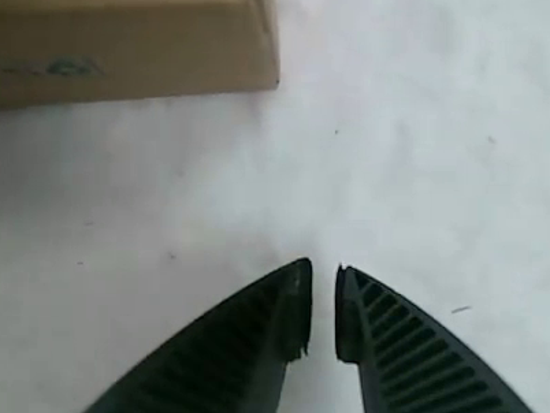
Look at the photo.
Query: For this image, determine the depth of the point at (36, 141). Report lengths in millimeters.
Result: Approx. 198 mm
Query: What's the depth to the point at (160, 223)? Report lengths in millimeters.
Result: Approx. 194 mm
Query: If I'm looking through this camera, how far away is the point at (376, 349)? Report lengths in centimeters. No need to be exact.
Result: Approx. 11 cm
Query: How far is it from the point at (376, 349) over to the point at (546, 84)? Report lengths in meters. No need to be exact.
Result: Approx. 0.13 m
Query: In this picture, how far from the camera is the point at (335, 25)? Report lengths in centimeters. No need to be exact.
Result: Approx. 20 cm
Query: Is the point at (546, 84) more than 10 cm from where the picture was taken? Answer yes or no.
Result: Yes
